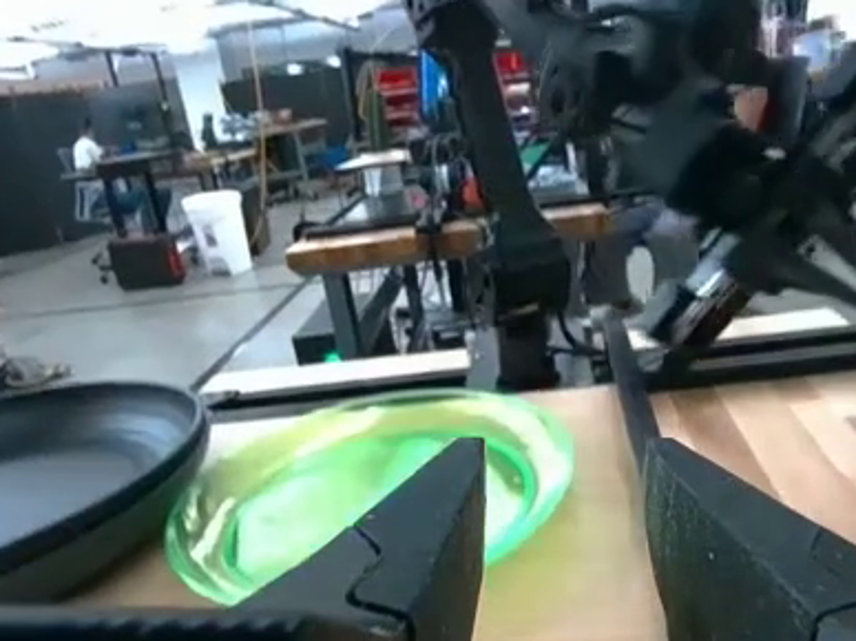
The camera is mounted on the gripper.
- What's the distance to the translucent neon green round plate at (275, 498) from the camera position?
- 0.310 m.
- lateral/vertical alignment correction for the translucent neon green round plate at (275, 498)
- Left 0.112 m and down 0.112 m.
